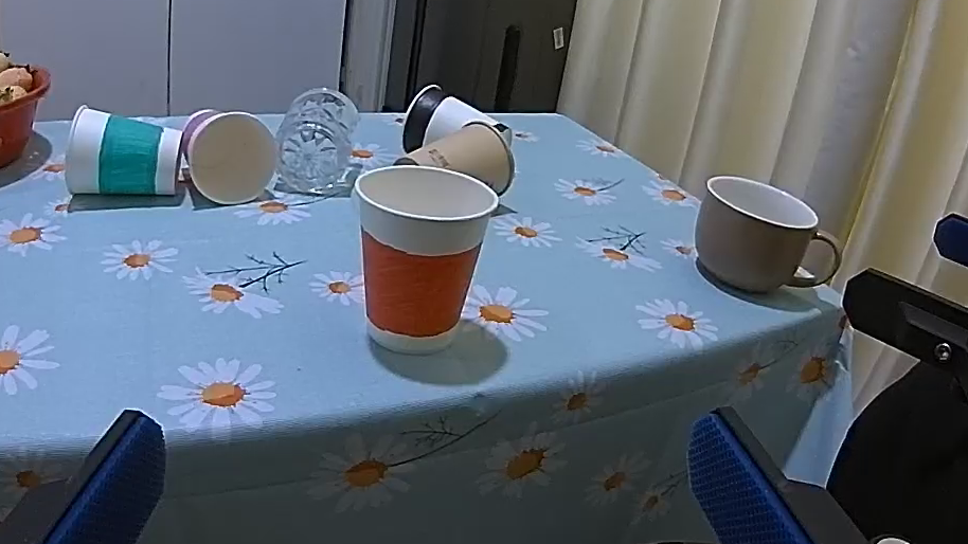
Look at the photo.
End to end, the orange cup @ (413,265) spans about 4.2 inches.
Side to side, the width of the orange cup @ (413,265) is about 2.4 inches.
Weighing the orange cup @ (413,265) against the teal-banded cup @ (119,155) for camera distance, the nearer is the orange cup.
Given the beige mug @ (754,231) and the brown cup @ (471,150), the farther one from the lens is the brown cup.
